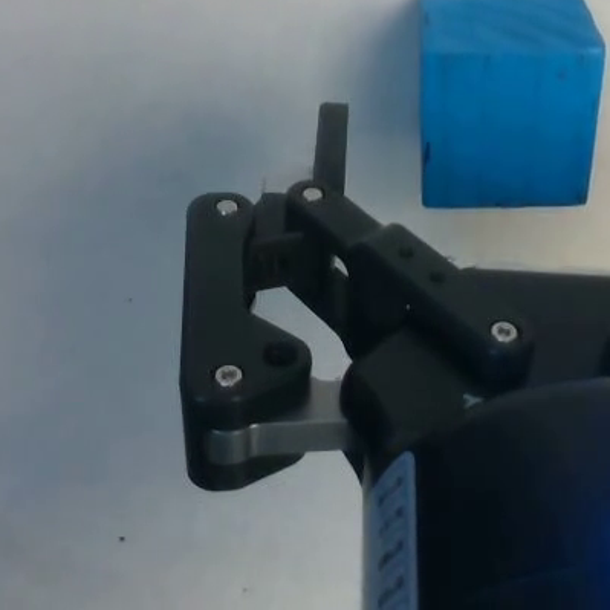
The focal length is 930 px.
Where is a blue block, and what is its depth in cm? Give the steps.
Location: (509, 98)
Opposite edges: (419, 98), (598, 98)
Apparent size = 598 - 419 = 179 px
Real size ~ 4.9 cm
Depth = focal length * real size / apparent size = 930 * 4.9 / 179 = 25.5 cm
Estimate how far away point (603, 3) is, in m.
0.29
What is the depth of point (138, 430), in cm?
40.0
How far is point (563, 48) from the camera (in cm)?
25.1
